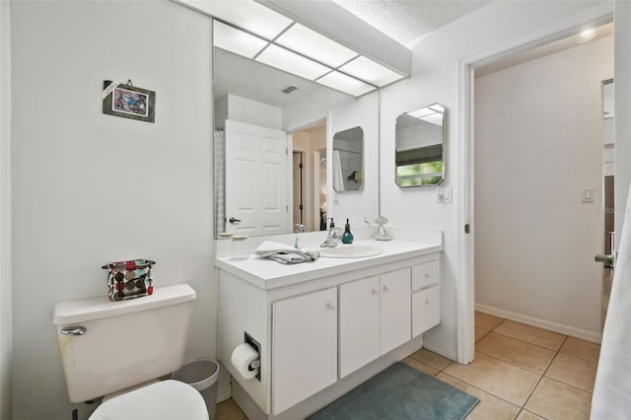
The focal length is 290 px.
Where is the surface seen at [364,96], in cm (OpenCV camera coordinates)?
(44, -103, 262)

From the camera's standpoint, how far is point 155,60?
1.46m

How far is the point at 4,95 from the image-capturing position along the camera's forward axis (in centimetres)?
109

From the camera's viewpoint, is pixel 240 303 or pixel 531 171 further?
pixel 531 171

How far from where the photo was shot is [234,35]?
5.60ft

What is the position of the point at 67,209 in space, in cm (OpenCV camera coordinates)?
(-108, 0, 126)

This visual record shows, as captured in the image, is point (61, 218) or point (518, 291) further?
point (518, 291)

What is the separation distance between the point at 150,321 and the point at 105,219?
52 centimetres

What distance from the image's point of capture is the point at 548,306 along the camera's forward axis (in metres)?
2.62

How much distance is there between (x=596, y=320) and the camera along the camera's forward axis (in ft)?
7.77

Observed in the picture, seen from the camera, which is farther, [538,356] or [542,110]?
[542,110]

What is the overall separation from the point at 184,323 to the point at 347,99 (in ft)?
6.85

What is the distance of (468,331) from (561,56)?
2470 millimetres

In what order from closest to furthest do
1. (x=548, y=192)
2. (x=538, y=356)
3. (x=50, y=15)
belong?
(x=50, y=15) → (x=538, y=356) → (x=548, y=192)

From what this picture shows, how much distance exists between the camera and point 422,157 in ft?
7.57

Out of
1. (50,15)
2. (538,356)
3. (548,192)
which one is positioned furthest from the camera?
(548,192)

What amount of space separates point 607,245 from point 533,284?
2.09 feet

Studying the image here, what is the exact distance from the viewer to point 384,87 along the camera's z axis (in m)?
2.58

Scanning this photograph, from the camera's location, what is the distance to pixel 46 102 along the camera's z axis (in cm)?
122

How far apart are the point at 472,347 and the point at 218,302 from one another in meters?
1.84

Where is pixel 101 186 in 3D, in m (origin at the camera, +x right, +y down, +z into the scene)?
(-0.99, -0.11, 1.33)

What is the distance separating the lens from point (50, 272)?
1234 mm

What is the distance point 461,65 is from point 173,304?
236 centimetres
